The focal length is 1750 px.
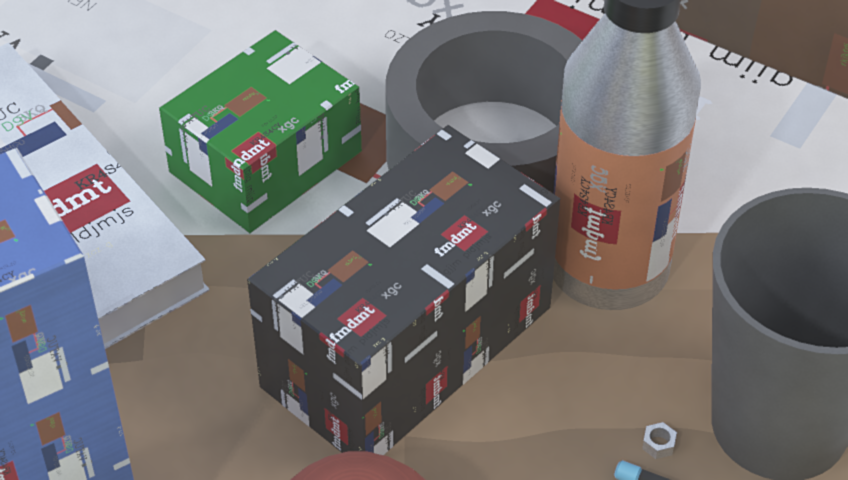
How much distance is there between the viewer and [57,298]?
0.566 metres

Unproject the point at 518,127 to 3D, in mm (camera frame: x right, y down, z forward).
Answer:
(47, -56, 872)

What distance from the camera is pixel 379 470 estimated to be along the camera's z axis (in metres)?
0.658

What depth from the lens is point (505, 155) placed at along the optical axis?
0.789 m

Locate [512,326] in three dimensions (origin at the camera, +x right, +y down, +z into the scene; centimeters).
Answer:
(3.9, 3.8, 77.1)

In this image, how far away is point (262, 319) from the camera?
0.719 metres

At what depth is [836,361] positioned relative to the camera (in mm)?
650

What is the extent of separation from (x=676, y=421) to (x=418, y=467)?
11.4 cm

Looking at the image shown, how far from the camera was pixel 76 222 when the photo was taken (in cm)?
79.7

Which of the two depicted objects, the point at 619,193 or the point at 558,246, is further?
the point at 558,246

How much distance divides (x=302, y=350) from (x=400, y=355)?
4.1 centimetres

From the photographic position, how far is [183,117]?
0.812 m

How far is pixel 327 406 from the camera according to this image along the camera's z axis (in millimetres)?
723

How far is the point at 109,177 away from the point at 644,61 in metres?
0.268

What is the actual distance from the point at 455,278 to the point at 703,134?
21.7cm

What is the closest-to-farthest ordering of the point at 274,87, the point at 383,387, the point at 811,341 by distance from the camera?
the point at 383,387 → the point at 811,341 → the point at 274,87

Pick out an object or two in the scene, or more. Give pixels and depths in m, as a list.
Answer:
- bottle (624,154): 0.716 m
- box (262,130): 0.806 m

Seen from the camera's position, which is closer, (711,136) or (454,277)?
(454,277)
